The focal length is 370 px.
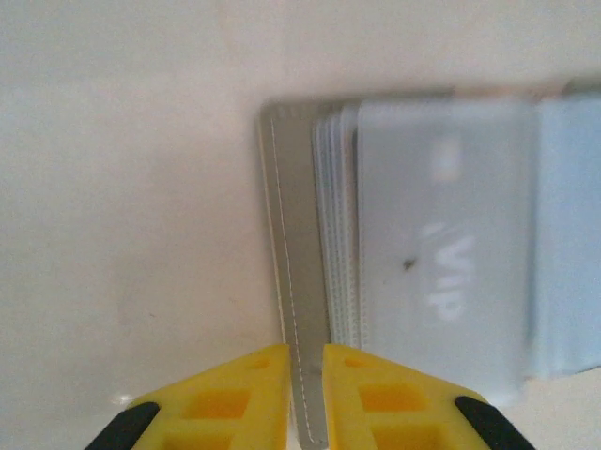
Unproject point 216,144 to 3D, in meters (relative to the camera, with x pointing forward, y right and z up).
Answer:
(0.101, -0.023, 0.022)

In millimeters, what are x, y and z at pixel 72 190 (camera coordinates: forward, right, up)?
(94, -59, 9)

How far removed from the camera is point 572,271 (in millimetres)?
135

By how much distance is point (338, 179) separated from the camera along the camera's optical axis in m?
0.110

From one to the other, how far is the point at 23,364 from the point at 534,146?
0.551ft

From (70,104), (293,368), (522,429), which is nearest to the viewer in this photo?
(70,104)

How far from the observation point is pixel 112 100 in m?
0.093

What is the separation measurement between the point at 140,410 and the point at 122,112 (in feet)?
0.233

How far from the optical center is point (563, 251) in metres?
0.133

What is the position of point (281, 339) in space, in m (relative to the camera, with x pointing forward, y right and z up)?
(0.112, -0.006, -0.035)

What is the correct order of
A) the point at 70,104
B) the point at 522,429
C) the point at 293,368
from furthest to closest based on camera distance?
the point at 522,429
the point at 293,368
the point at 70,104

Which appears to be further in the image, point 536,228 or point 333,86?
point 536,228

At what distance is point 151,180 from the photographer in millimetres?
98

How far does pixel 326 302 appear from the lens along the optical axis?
11.4 centimetres

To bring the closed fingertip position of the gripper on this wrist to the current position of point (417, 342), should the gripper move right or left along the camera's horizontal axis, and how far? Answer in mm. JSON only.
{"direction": "right", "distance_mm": 38}

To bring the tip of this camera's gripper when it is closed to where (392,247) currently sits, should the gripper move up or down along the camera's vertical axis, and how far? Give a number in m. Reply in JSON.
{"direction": "up", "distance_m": 0.027}

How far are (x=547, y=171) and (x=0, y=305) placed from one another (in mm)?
171

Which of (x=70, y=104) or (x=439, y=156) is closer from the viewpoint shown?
(x=70, y=104)

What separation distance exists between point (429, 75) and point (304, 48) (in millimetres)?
40

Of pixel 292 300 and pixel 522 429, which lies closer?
pixel 292 300

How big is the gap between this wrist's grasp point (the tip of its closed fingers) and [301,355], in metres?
0.021

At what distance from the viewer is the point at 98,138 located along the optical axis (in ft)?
0.308

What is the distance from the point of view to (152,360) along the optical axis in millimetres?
104

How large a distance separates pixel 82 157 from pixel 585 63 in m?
0.161

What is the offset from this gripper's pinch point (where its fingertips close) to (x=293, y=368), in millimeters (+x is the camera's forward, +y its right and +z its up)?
(20, -4, -10)

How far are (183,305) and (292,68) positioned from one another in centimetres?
7.3

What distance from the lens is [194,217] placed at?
0.102 metres
